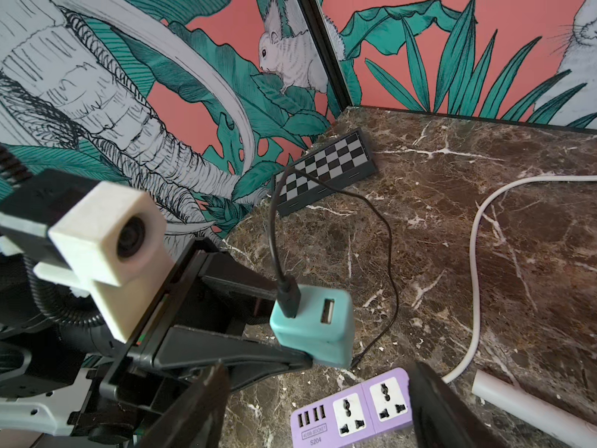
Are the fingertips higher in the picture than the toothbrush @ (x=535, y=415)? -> Yes.
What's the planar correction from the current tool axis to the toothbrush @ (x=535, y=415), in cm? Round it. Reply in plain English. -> The sideways and vertical offset from the gripper's axis to the toothbrush @ (x=535, y=415) is 20 cm to the right and 16 cm down.
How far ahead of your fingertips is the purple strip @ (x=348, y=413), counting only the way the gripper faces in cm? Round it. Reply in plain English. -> Looks like 11 cm.
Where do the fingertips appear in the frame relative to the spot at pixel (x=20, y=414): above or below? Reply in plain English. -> In the frame, the fingertips are above the spot at pixel (x=20, y=414).
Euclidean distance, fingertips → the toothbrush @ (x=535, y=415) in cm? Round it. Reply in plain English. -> Estimated at 27 cm.
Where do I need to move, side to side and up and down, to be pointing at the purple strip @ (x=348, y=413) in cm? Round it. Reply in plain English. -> Translate 4 cm to the right and 22 cm down.
